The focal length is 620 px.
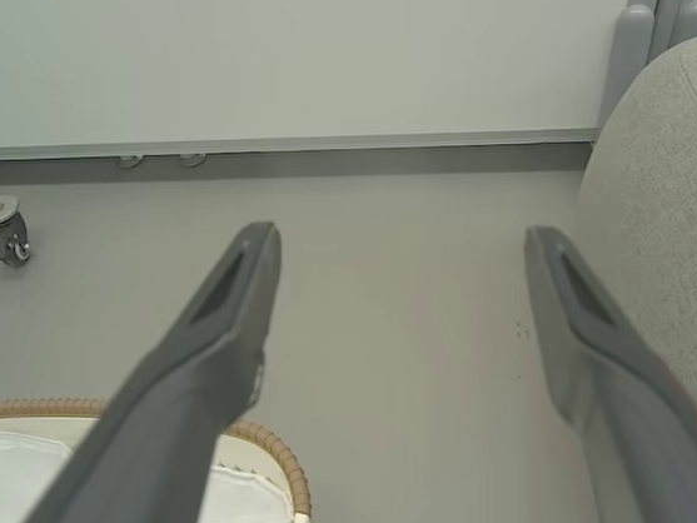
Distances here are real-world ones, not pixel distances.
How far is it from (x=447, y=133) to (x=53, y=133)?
502mm

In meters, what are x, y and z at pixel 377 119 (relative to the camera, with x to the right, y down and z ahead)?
(0.035, -0.173, 0.735)

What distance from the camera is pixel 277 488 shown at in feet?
1.389

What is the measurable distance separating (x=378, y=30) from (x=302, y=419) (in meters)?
0.410

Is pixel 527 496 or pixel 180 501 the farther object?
pixel 527 496

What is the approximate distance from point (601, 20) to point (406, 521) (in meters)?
0.527

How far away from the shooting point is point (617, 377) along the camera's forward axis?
77mm

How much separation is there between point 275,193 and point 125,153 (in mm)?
201

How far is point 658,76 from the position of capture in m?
0.384

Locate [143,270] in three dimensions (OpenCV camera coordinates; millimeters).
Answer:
(-242, 10, 745)

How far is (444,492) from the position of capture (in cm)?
53.0

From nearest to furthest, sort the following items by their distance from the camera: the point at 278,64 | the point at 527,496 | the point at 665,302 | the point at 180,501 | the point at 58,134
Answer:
the point at 180,501, the point at 665,302, the point at 527,496, the point at 278,64, the point at 58,134

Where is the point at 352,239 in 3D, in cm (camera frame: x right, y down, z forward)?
(0.5, -2.7, 74.3)

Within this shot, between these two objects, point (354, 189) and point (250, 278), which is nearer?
point (250, 278)

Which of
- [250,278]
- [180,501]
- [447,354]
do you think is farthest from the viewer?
[447,354]

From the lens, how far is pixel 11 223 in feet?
2.436

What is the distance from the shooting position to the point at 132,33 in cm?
67.7

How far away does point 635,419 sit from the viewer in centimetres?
7.2

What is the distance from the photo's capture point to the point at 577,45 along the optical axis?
0.645 meters

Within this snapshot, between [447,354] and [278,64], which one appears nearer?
[447,354]

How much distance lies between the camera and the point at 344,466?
55.6 cm

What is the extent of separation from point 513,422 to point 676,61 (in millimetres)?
337

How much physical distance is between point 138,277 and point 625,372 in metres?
0.716
